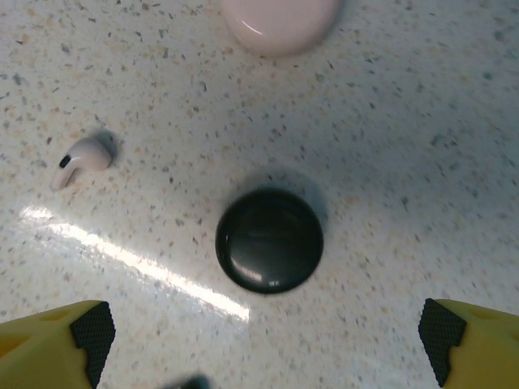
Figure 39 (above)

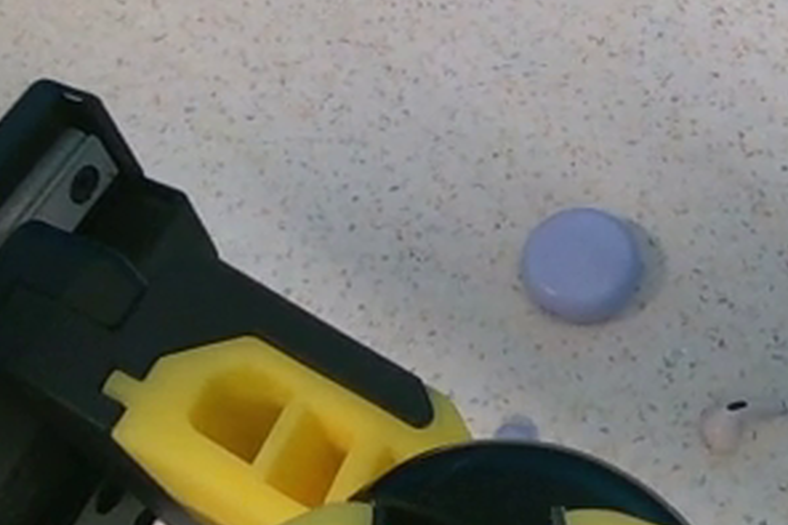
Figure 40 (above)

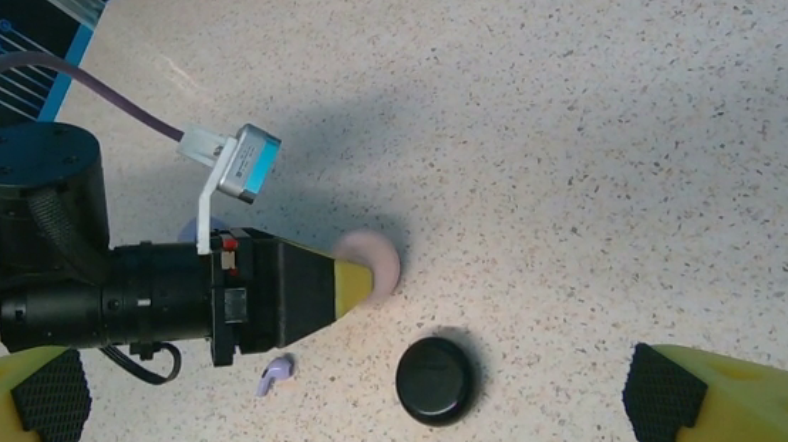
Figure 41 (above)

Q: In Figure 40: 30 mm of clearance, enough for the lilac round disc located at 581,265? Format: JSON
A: {"answer": false}
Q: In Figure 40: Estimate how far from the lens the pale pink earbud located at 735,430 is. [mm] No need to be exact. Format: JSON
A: {"answer_mm": 388}
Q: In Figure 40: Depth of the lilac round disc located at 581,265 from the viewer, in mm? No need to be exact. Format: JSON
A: {"answer_mm": 426}
